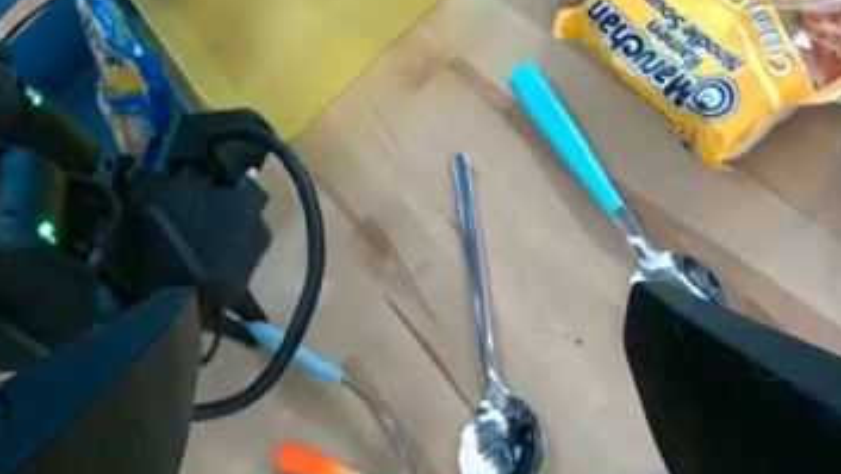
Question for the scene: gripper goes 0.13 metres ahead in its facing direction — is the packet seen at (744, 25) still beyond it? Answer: yes
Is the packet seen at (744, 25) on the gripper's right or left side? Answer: right
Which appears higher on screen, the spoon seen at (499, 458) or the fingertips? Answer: the fingertips
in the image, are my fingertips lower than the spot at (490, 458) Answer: no
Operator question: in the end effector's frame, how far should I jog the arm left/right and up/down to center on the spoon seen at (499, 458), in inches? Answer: 2 inches right and 7 inches down
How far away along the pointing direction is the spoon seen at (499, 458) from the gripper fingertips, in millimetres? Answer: 190 millimetres
